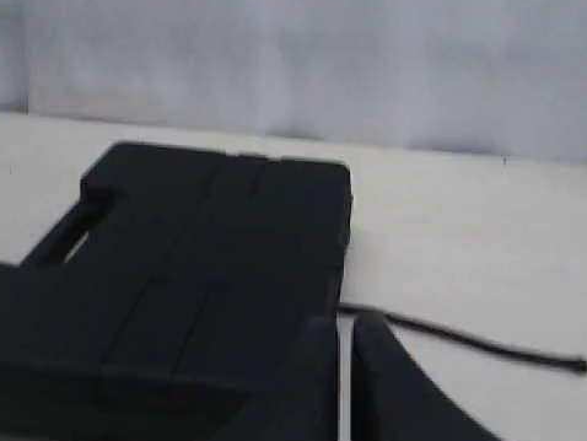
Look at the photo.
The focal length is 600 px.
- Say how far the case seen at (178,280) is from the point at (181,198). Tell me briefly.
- About 11.4 cm, straight-line.
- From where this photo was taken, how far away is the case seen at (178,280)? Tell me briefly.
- Estimated at 37.6 cm.
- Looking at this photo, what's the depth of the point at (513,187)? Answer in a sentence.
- Its depth is about 65.9 cm.
